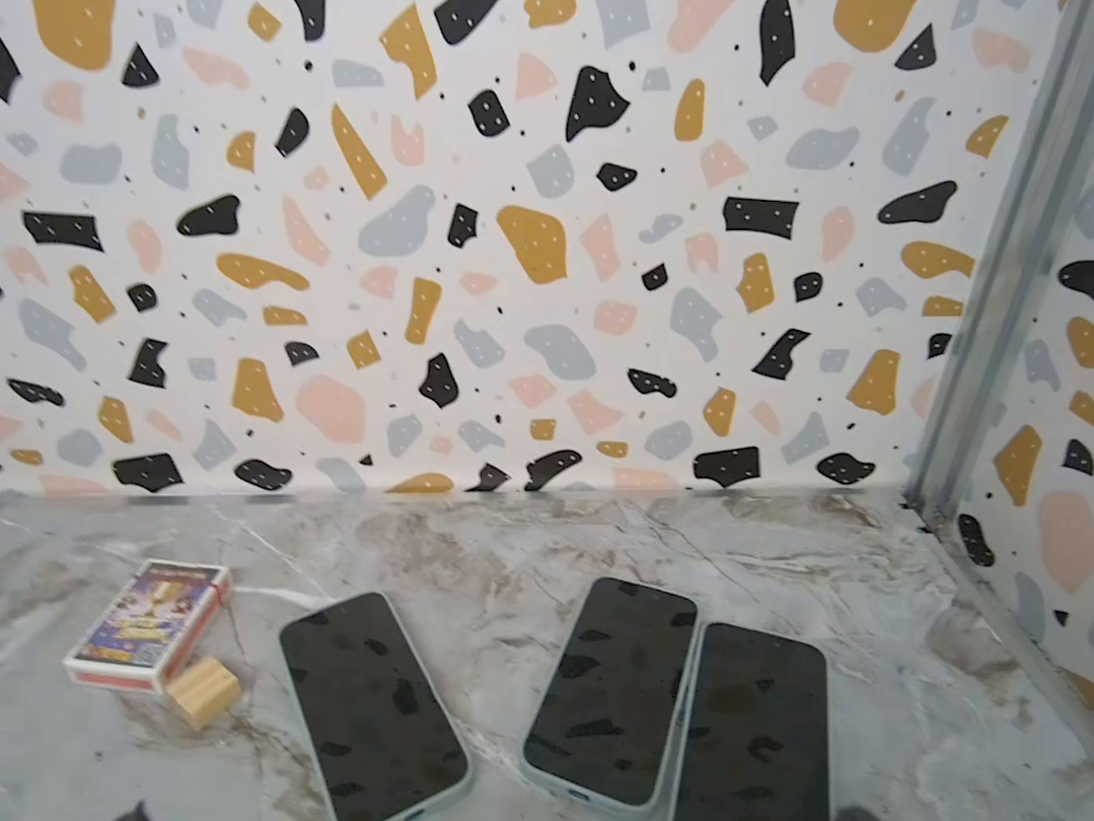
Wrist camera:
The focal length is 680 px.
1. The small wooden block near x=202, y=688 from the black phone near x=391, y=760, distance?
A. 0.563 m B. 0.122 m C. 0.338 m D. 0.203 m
B
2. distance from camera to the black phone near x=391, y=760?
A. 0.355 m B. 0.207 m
A
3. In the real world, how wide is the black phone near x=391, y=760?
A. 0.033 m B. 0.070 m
B
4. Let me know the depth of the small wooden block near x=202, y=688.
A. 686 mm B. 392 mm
B
